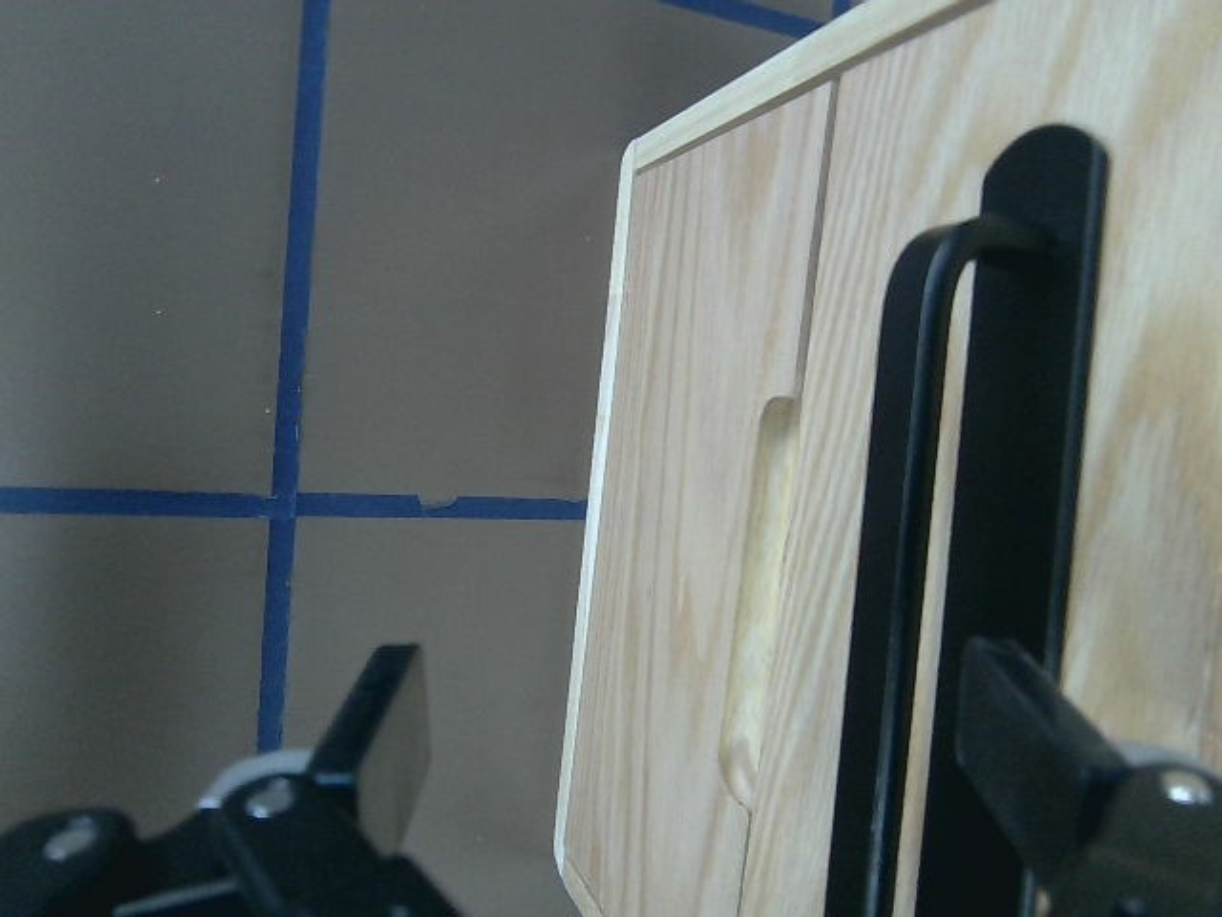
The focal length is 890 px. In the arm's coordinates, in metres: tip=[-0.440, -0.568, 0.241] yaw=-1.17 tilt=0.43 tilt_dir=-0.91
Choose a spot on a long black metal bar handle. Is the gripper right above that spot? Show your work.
Long black metal bar handle: at (1024, 243)
Where the gripper would land: (439, 500)
Offset right in the image ≈ 0.062 m
Offset up in the image ≈ 0.076 m
Image right, in the arm's axes = (cos(yaw), sin(yaw)) = (cos(-1.17), sin(-1.17)) = (0.390, -0.921)
Image up, in the arm's axes = (-sin(yaw), cos(yaw)) = (0.921, 0.390)
Move = offset right × image right + offset up × image up = 0.062 × (0.390, -0.921) + 0.076 × (0.921, 0.390) = (0.094, -0.027) m
Target = tip + move = (-0.440, -0.568) + (0.094, -0.027) = (-0.346, -0.595) m
Distance to move = √(0.094² + (-0.027)²) = 0.098 m
Lined up (within 0.02 m)? 0.098 ≥ 0.02, so no
